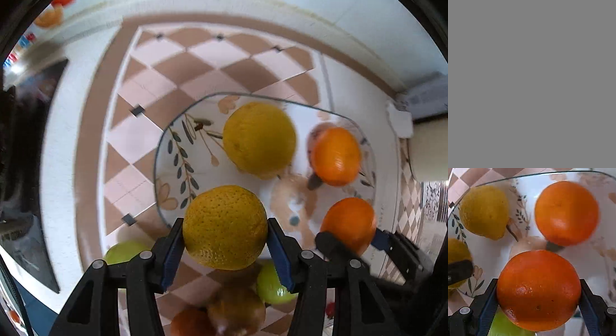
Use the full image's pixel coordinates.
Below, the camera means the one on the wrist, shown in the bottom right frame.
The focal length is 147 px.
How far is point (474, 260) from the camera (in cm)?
20.3
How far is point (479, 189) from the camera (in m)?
0.146
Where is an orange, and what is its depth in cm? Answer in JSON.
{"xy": [566, 213], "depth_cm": 12.1}
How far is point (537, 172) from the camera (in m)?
0.201
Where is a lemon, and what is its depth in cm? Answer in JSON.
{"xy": [483, 211], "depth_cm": 14.5}
